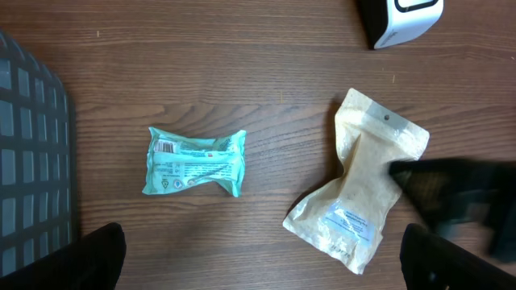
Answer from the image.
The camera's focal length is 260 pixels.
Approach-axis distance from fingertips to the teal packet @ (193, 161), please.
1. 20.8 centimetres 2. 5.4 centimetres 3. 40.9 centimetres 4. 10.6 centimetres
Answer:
1
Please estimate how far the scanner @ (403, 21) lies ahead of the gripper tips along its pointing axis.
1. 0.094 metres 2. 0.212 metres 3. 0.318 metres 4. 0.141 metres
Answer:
3
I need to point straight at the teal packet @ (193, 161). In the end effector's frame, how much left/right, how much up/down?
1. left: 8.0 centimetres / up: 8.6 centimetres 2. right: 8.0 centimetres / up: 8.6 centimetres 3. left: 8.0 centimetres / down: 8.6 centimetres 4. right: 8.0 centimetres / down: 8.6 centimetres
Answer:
3
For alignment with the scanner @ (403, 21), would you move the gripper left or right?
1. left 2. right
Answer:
2
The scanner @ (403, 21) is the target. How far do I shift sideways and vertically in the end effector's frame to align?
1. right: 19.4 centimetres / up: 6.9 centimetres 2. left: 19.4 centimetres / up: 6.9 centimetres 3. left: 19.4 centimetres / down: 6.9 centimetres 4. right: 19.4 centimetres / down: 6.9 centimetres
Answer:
1
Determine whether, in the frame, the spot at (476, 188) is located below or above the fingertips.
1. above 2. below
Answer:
1
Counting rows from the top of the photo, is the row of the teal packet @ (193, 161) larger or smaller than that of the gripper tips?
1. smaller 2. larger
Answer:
1
